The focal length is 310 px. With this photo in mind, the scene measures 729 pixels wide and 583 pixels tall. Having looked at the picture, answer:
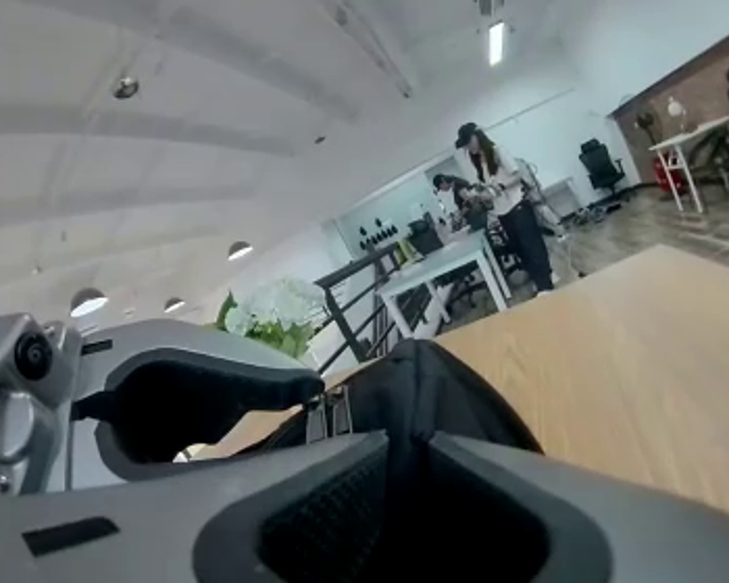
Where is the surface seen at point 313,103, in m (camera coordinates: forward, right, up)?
(4.322, -0.829, 2.831)

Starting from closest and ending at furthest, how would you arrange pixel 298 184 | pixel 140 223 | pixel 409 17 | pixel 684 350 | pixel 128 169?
pixel 684 350, pixel 409 17, pixel 128 169, pixel 140 223, pixel 298 184

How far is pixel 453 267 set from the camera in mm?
1939

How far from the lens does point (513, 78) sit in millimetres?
4347

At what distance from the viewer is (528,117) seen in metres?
4.441

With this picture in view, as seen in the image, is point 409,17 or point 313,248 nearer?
point 409,17

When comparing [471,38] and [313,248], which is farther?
[313,248]

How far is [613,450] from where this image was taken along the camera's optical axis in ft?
0.648

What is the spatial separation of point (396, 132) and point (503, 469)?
6270mm

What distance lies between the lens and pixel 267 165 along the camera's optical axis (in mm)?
5688

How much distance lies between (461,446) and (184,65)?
4.007 metres

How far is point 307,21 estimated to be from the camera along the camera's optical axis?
2748 millimetres

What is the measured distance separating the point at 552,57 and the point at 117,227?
7.590 metres

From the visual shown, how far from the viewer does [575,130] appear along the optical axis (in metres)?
4.117

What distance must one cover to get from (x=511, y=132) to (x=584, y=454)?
18.951 feet

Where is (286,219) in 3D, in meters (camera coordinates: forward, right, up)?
(6.451, -1.648, 1.490)

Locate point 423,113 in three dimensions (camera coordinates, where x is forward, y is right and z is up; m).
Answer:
(5.222, 1.032, 3.296)

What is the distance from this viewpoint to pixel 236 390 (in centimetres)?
13.2

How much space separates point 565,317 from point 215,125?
193.59 inches

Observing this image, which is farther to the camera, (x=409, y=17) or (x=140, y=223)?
(x=140, y=223)

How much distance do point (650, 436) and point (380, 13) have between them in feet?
14.082

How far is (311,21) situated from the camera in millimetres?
2771

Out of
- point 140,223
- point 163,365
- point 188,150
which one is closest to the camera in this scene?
point 163,365
